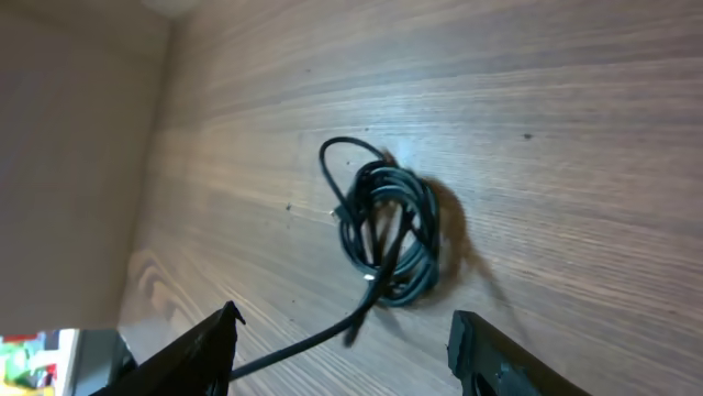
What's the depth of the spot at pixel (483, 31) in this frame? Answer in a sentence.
The range from the camera to the spot at pixel (483, 31) is 0.29 m.
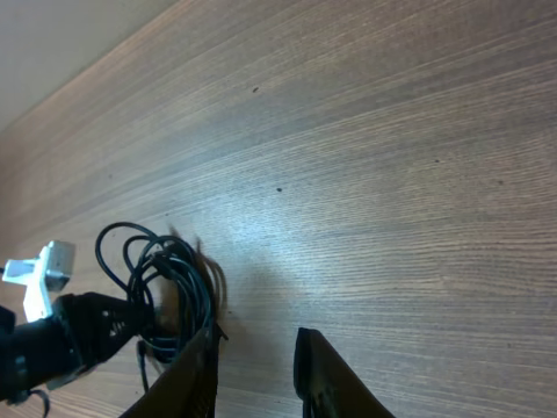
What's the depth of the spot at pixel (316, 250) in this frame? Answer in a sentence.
The range from the camera to the spot at pixel (316, 250) is 0.33 m.
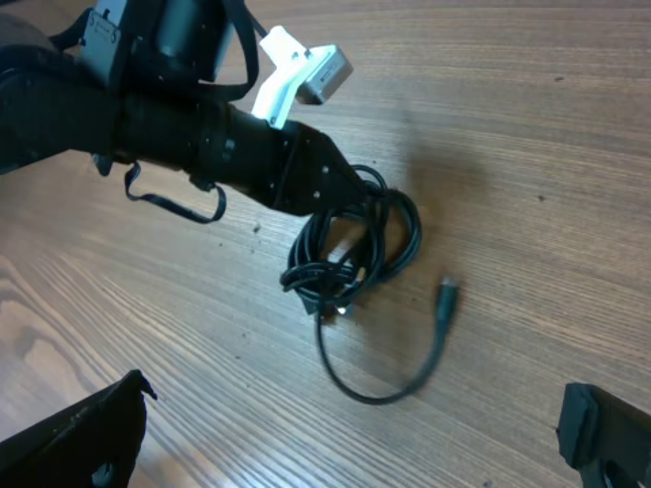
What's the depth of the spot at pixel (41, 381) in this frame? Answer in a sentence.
The range from the camera to the spot at pixel (41, 381) is 0.59 m.
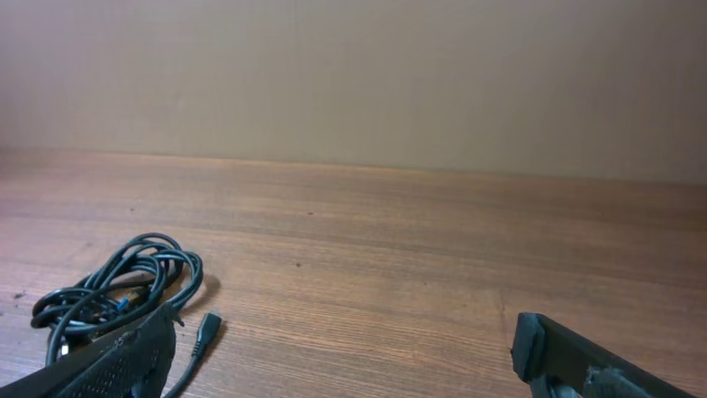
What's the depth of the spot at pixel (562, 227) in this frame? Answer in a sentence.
The range from the camera to the spot at pixel (562, 227) is 0.45 m.
